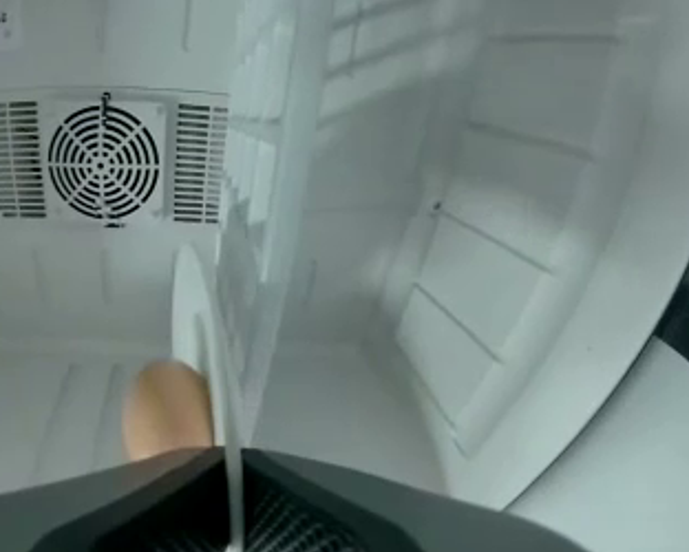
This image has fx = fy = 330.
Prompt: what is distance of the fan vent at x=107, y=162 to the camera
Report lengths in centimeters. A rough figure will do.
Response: 18 centimeters or so.

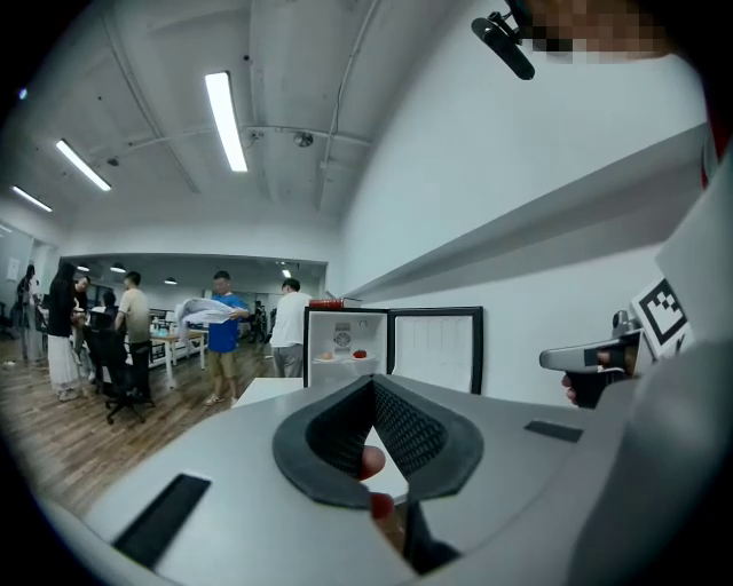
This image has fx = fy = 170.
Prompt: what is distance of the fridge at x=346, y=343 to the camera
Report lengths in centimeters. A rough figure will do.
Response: 97 centimeters or so.

